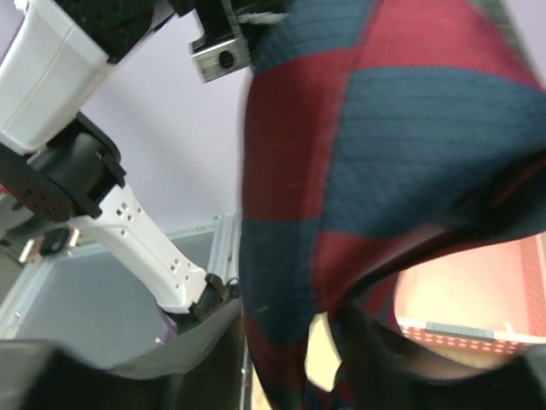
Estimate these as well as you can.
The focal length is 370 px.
Query: Say how far the surface at (x=63, y=312) is from the surface at (x=91, y=108).
Result: 43.3 centimeters
Query: At what distance from the camera does the surface at (x=157, y=366) appear?
Result: 7.5 centimeters
Query: How far away from the viewer does the surface at (x=54, y=110) sit?
Result: 29.0 centimeters
Query: How much deeper does the surface at (x=91, y=108) sit in the image than the surface at (x=496, y=307)?
Result: 14.9 centimeters
Query: Guess how far the surface at (x=144, y=187) is from the lens.
Result: 80.7 centimeters
